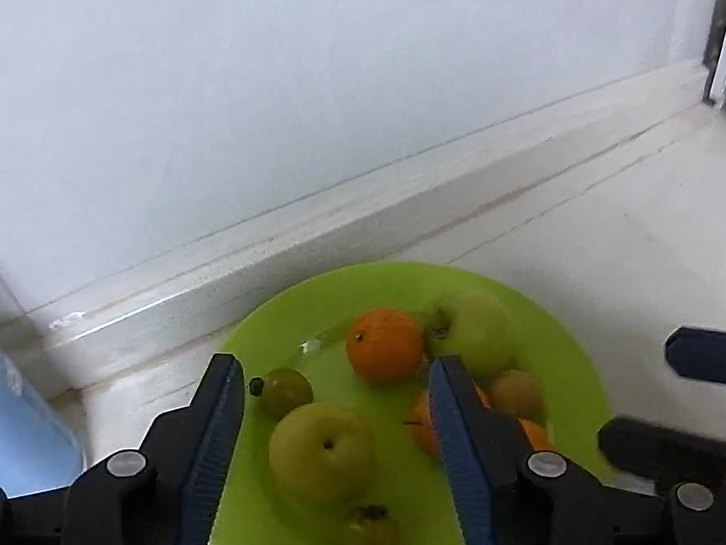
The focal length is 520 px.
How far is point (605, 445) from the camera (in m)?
0.122
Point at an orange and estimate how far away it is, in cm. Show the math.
Location: (386, 350)
Edge pixels: (347, 353), (422, 340)
Size in the image = √((422 - 347)² + (353 - 340)²) = 76 px
Physical size ≈ 3.9 cm
Depth = focal length × physical size / size in the image = 520 × 3.9 / 76 = 26.7 cm
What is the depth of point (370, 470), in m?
0.212
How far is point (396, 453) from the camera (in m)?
0.247
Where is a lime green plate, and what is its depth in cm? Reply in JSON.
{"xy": [279, 542], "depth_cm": 20.6}
